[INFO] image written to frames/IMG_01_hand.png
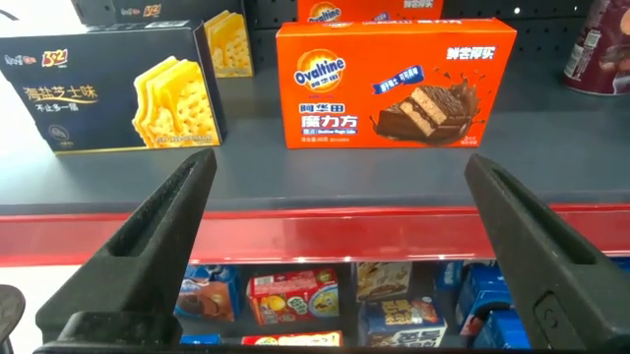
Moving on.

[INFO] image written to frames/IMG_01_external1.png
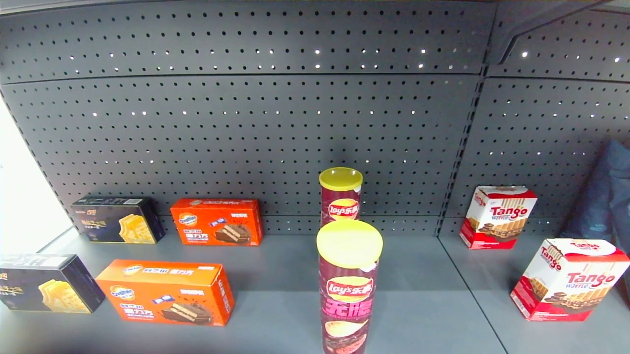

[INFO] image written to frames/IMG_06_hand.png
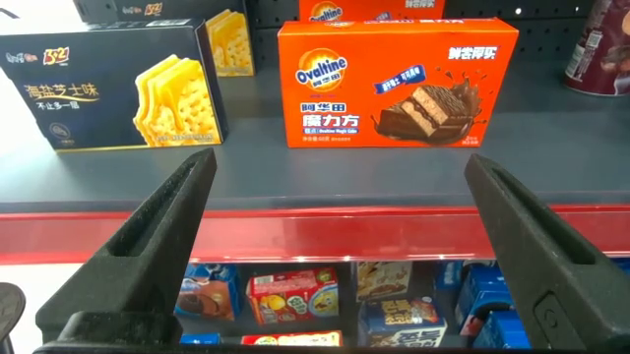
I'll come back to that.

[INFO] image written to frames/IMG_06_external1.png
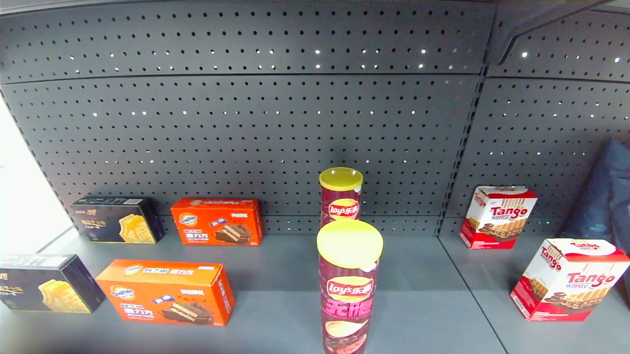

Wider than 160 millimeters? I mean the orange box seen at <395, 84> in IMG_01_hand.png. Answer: No.
